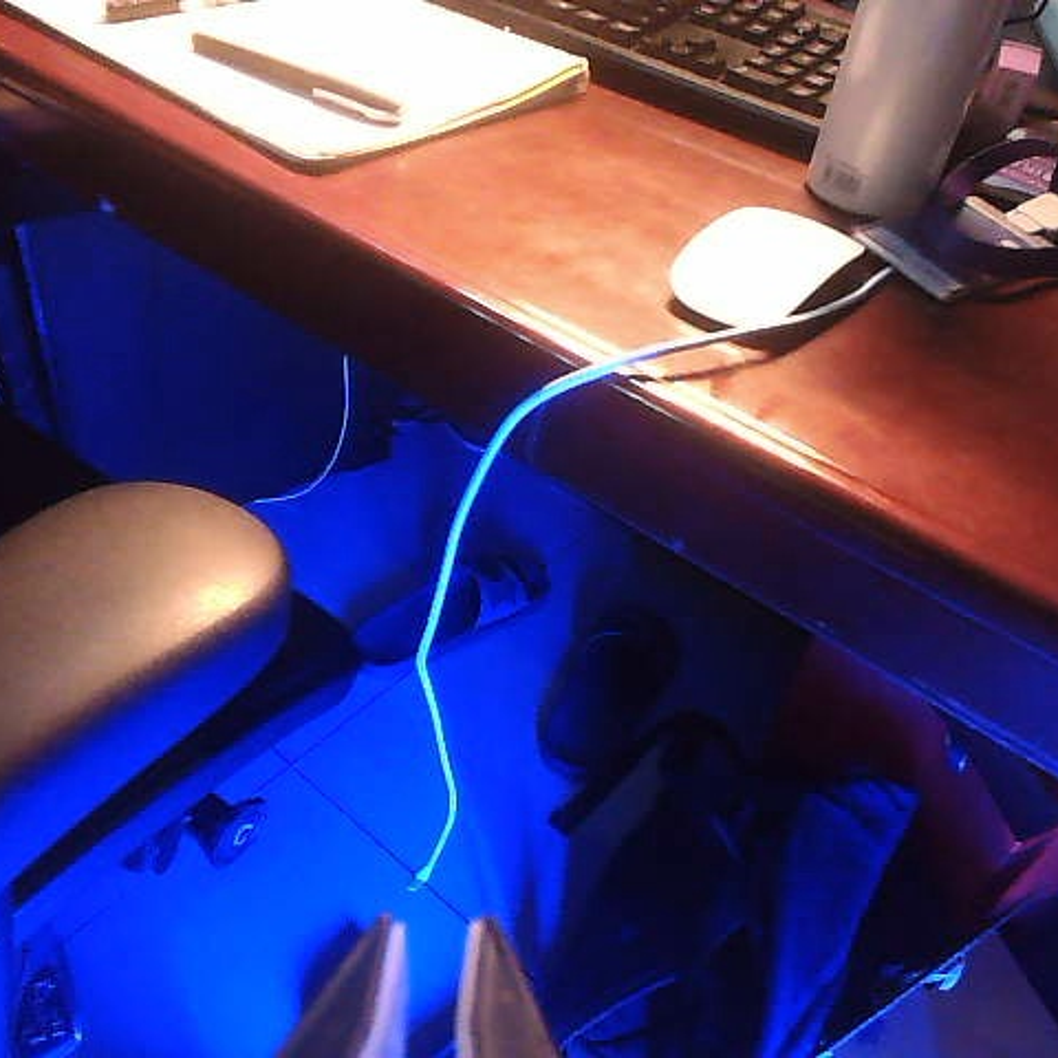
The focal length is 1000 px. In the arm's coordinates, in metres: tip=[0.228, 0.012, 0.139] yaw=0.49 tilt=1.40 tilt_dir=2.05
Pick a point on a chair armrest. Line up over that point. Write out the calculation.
Chair armrest: at (29, 664)
Where the gripper would land: below the picture
Error right in the picture ≈ -0.131 m
Error up in the picture ≈ 0.160 m
Picture right, in the arm's axes = (cos(yaw), sin(yaw)) = (cos(0.49), sin(0.49)) = (0.882, 0.471)
Picture up, in the arm's axes = (-sin(yaw), cos(yaw)) = (-0.471, 0.882)
Move = error right · picture right + error up · picture up = -0.131 · (0.882, 0.471) + 0.160 · (-0.471, 0.882) = (-0.191, 0.079) m
Goal = tip + move = (0.228, 0.012) + (-0.191, 0.079) = (0.037, 0.091) m
Length of the move = √((-0.191)² + 0.079²) = 0.207 m
Lined up already (within 0.02 m)? 0.207 ≥ 0.02, so no
